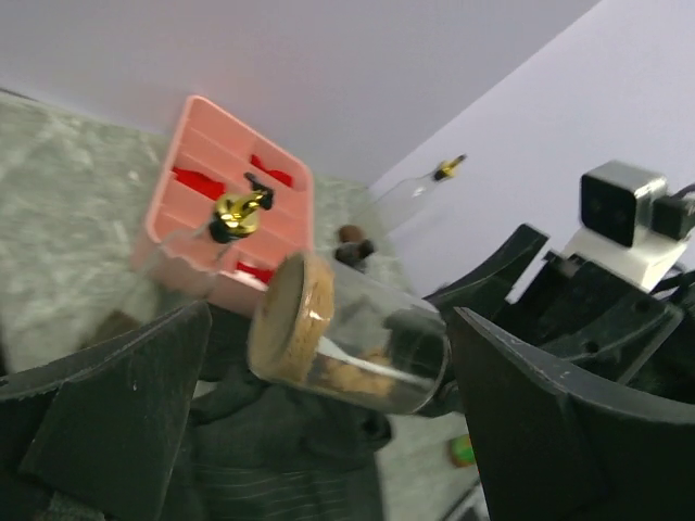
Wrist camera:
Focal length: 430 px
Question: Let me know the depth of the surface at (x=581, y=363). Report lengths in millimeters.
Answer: That's 210 mm.

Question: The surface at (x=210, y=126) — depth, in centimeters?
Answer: The camera is 67.2 cm from the surface at (x=210, y=126).

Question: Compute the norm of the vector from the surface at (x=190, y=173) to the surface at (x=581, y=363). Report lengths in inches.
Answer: It's about 21.5 in.

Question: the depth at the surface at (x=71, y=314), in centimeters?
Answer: About 44.4 cm from the camera.

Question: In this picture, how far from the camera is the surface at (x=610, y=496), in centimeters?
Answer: It's 6.2 cm away.

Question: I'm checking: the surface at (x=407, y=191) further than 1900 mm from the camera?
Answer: nope

